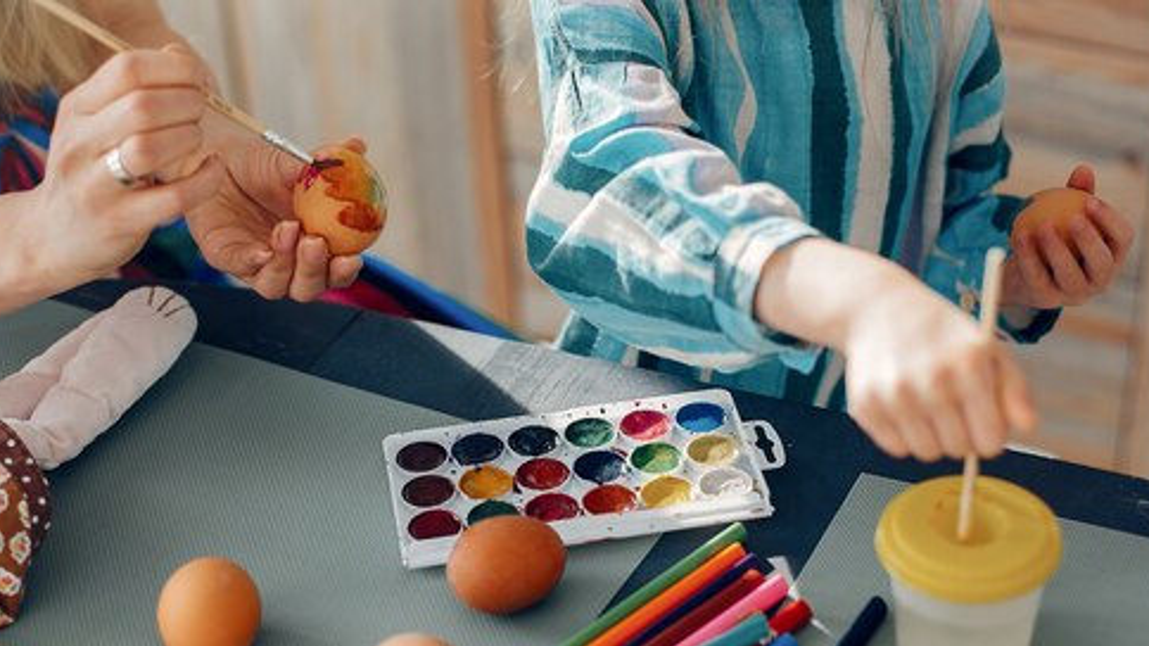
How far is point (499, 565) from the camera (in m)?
0.939
